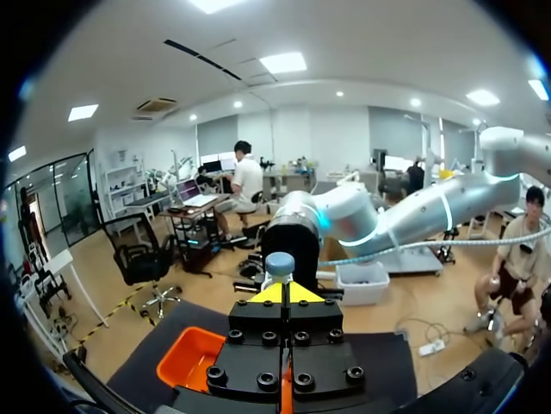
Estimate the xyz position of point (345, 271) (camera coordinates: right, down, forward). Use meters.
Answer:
(0.519, 0.469, 1.437)

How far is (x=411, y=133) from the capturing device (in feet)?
12.36

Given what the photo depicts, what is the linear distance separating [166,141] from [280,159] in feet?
11.43

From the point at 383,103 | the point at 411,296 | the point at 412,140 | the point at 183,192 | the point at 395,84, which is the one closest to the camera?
the point at 411,296

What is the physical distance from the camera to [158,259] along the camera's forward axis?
108.5cm

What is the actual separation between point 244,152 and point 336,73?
2148mm

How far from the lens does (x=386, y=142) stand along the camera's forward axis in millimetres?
4080

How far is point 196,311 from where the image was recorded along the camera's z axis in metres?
0.46

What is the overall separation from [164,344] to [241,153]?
87.69 inches

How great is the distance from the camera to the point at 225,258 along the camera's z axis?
7.188 feet

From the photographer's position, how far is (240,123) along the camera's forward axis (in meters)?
4.84

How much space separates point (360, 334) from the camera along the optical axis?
1.199ft

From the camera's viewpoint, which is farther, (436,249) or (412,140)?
(412,140)

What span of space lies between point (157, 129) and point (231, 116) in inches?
89.41

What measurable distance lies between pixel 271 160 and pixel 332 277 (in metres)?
4.03

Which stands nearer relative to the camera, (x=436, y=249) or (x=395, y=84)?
(x=436, y=249)

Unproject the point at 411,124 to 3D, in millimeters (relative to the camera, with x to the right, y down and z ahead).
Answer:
(3495, -2506, 3682)

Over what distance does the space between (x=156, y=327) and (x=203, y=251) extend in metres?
1.97

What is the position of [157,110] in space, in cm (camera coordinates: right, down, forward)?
(-282.9, -233.2, 283.5)

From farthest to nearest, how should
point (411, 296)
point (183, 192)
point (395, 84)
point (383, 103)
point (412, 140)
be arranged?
point (412, 140) > point (383, 103) > point (395, 84) > point (183, 192) > point (411, 296)

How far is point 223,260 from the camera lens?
2.15 meters

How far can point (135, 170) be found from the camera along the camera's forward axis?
3.39 metres

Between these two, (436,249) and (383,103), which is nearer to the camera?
(436,249)
